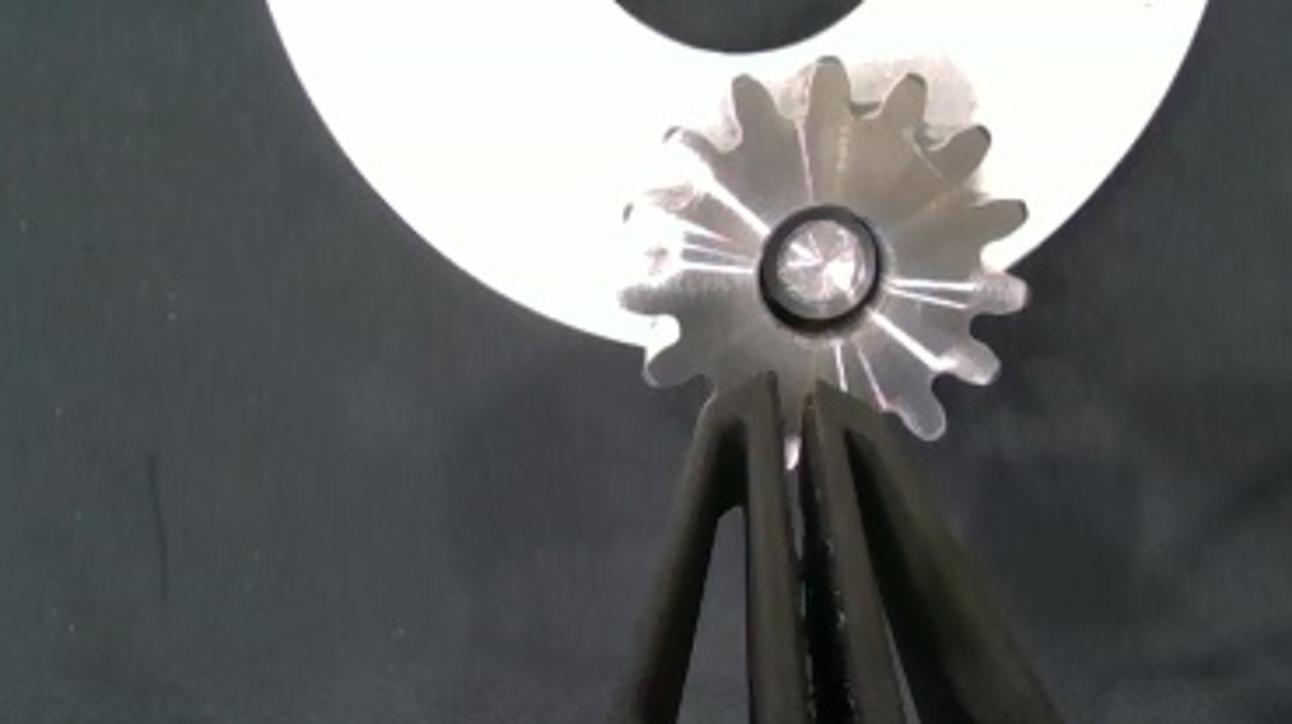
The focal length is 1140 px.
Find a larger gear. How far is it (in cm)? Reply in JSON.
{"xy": [817, 278], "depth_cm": 13.1}
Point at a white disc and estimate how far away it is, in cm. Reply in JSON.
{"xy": [498, 89], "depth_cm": 16.4}
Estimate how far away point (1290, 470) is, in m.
0.188
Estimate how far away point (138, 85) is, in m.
0.169
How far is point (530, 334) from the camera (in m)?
0.179
